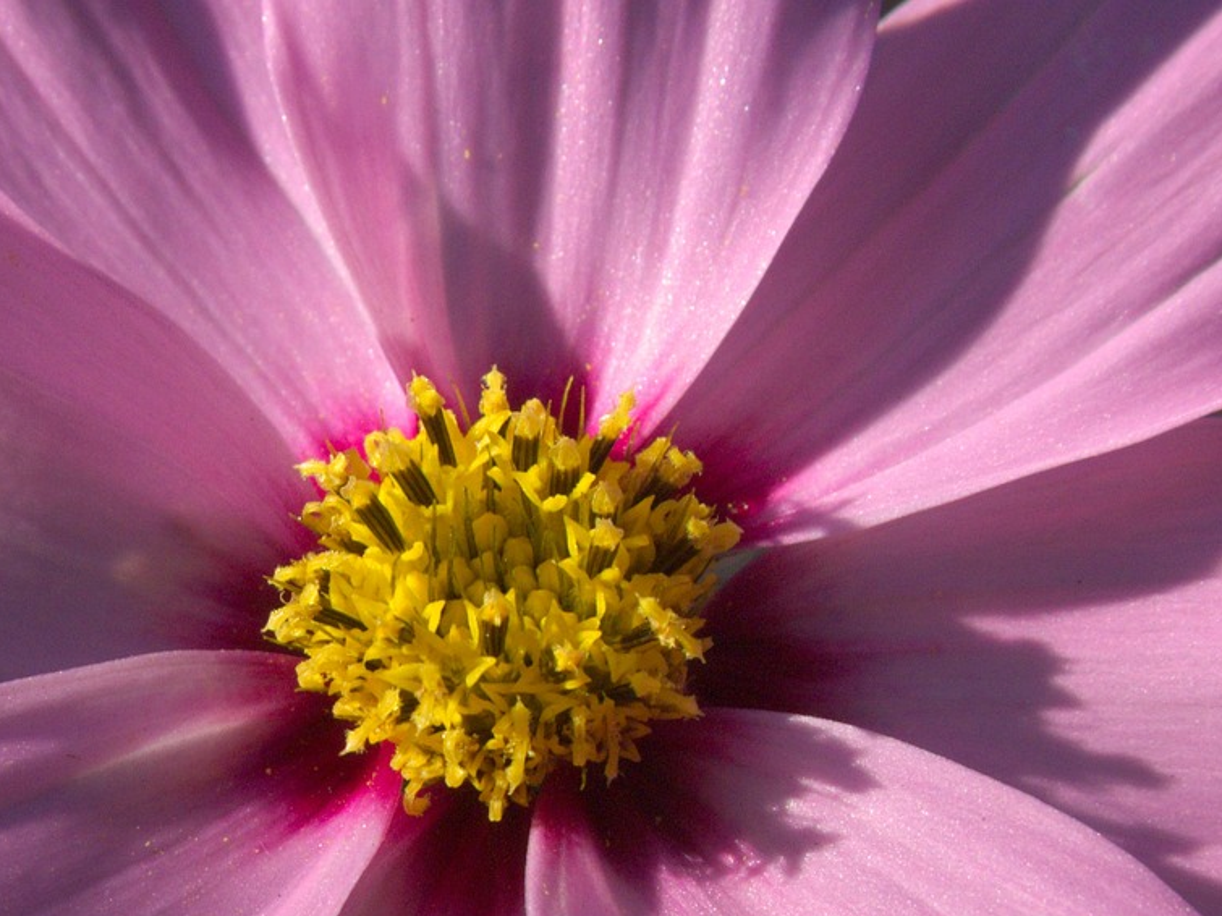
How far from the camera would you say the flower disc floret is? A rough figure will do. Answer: 0.08 meters.
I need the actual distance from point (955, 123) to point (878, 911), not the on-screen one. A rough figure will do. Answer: 0.03 meters.
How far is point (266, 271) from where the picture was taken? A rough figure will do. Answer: 0.08 meters.
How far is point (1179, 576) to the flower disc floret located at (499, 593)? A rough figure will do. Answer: 0.02 meters.
